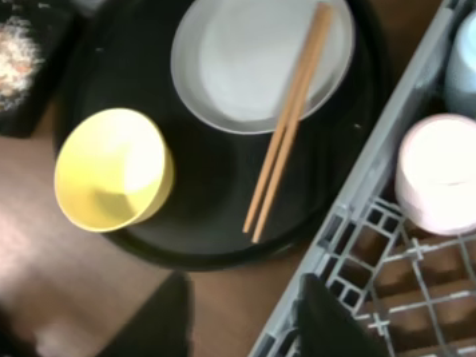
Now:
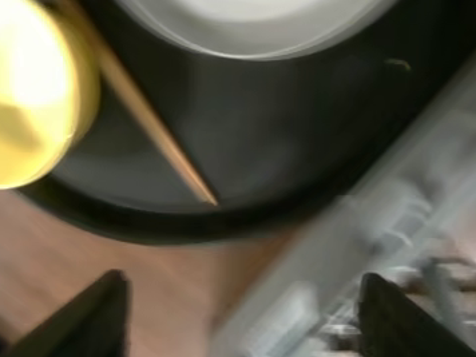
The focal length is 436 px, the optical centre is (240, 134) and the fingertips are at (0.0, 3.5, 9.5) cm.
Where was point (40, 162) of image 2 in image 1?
[133, 218]
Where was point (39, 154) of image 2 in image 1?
[132, 217]
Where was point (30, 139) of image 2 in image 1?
[127, 211]
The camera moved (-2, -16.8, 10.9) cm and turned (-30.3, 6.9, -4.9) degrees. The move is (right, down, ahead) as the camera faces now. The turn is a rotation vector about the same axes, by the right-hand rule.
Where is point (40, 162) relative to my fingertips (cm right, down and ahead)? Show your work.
In image 1: (133, 218)
Lens distortion: small
Corrected for the turn = (133, 218) rotated by (30.3, -6.9, 4.9) degrees = (71, -34)
Shift in y = -34 − 162 = -196 px
Pixels from centre = -34 − 134 = -168 px
Depth = (focal length × move down − pixels from centre × move ahead) ÷ shift = (436 × (-16.8) − (-168) × 10.9) ÷ (-196) = (-7324.8 − (-1831.2)) ÷ (-196) = -5493.6 ÷ (-196) = 28.0 cm
Right of the camera = (x − centre x) × depth ÷ focal length = (40 − 240) × 28.0 ÷ 436 = -12.8 cm
Down from the camera = (y − centre y) × depth ÷ focal length = (162 − 134) × 28.0 ÷ 436 = 1.8 cm
From the fingertips = (right, down, depth) − fingertips = (-12.8, 1.8, 28.0) − (0.0, 3.5, 9.5) = (-12.8, -1.7, 18.5) cm
Between the fingers? no
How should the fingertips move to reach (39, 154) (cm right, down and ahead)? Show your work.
In image 1: (132, 217)
Lens distortion: small
Corrected for the turn = (132, 217) rotated by (30.3, -6.9, 4.9) degrees = (69, -35)
Shift in y = -35 − 154 = -189 px
Pixels from centre = -35 − 134 = -169 px
Depth = (focal length × move down − pixels from centre × move ahead) ÷ shift = (436 × (-16.8) − (-169) × 10.9) ÷ (-189) = (-7324.8 − (-1842.1)) ÷ (-189) = -5482.7 ÷ (-189) = 29.0 cm
Right of the camera = (x − centre x) × depth ÷ focal length = (39 − 240) × 29.0 ÷ 436 = -13.4 cm
Down from the camera = (y − centre y) × depth ÷ focal length = (154 − 134) × 29.0 ÷ 436 = 1.3 cm
From the fingertips = (right, down, depth) − fingertips = (-13.4, 1.3, 29.0) − (0.0, 3.5, 9.5) = (-13.4, -2.2, 19.5) cm
Between the fingers? no
